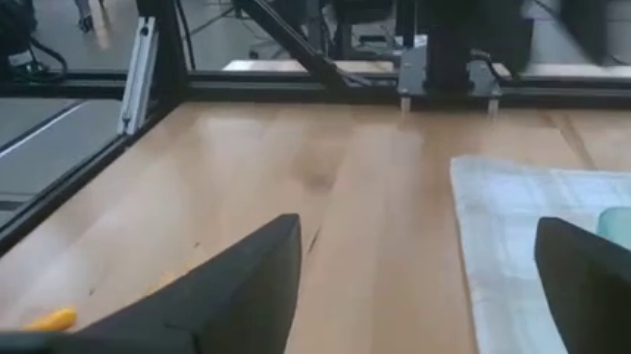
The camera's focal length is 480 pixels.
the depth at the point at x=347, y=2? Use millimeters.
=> 266 mm.
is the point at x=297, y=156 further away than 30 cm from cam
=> yes
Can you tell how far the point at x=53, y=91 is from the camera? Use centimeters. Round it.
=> It's roughly 68 cm from the lens.
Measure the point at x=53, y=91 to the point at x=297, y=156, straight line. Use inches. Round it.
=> Roughly 15 in in a straight line.
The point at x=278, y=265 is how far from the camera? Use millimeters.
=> 95 mm, roughly.
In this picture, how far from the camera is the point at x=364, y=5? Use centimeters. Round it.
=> Its depth is about 27 cm.
